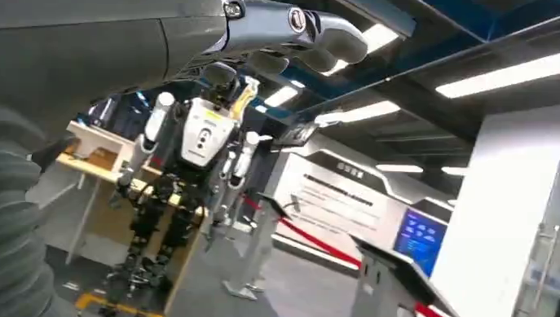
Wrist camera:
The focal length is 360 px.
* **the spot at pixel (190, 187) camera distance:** 2.11 m.
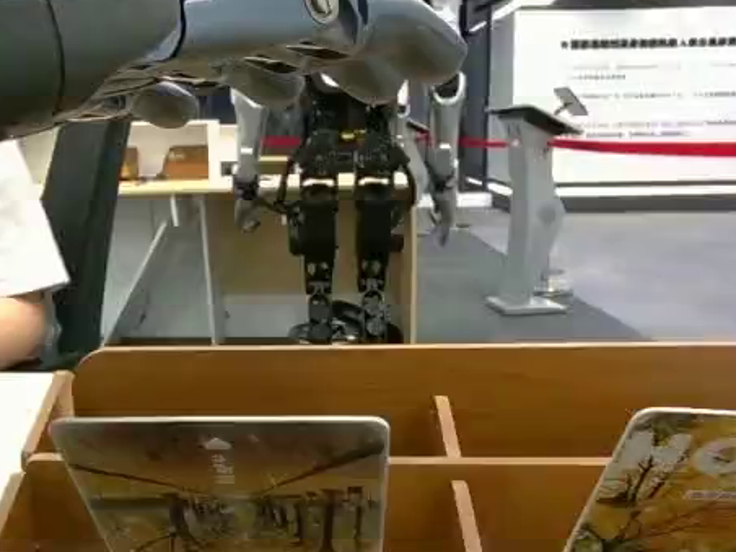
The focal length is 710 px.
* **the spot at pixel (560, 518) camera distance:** 0.17 m.
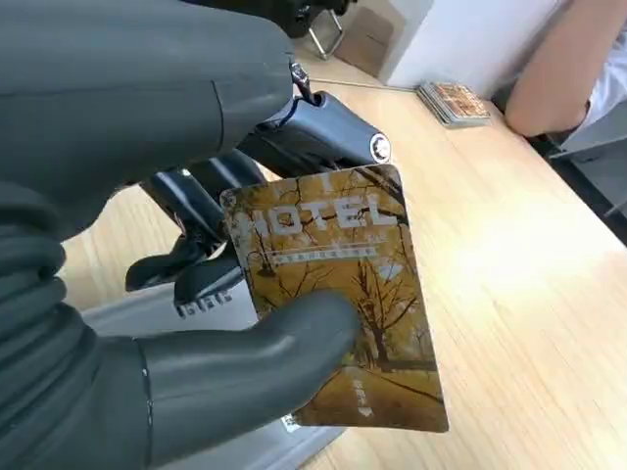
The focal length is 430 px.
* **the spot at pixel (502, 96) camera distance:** 0.60 m.
